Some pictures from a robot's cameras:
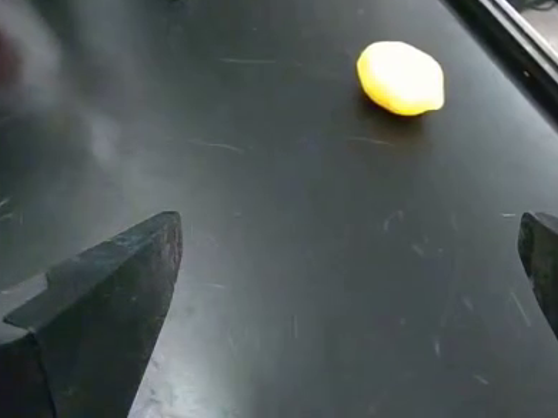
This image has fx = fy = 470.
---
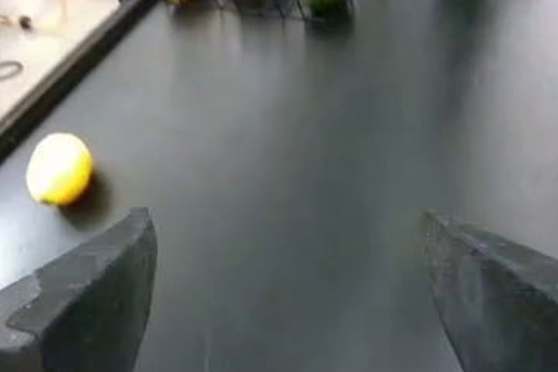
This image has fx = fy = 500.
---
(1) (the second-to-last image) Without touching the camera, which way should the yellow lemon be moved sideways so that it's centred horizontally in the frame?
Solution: Left
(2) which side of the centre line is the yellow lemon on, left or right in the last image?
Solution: Left
